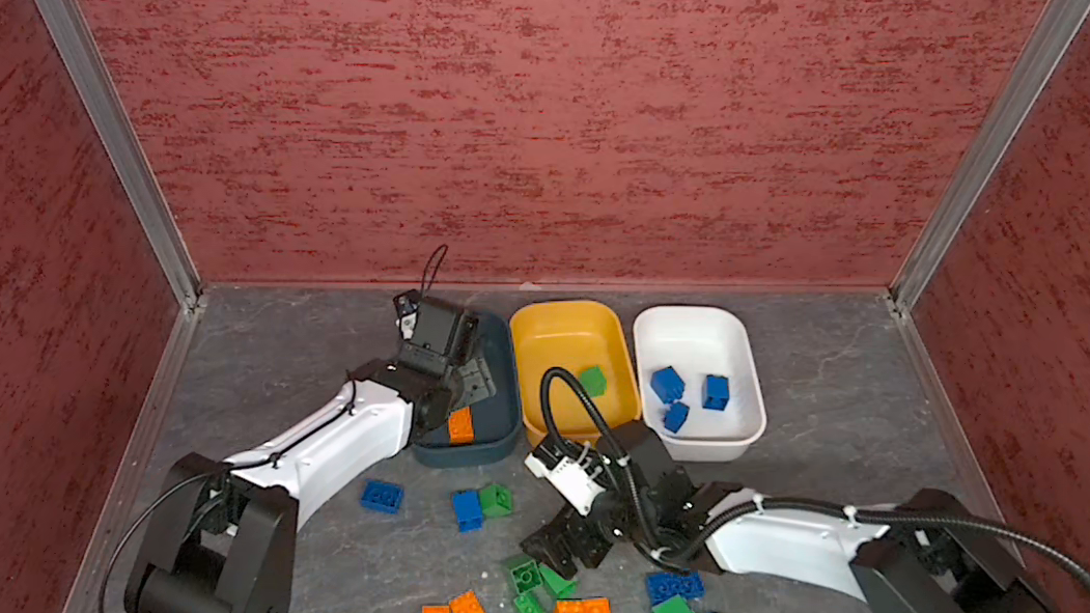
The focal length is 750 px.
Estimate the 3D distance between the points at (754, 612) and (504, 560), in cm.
30.9
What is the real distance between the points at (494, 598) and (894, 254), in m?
0.851
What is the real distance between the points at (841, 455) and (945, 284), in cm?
36.1
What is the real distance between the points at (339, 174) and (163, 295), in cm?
37.8
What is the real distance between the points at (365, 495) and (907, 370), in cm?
82.3
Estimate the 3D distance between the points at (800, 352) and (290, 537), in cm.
89.0
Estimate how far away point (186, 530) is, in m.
0.501
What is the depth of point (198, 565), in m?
0.512
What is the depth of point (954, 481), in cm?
101.8
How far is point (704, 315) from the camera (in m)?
1.100
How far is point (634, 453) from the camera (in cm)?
73.1
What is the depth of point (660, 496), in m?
0.740
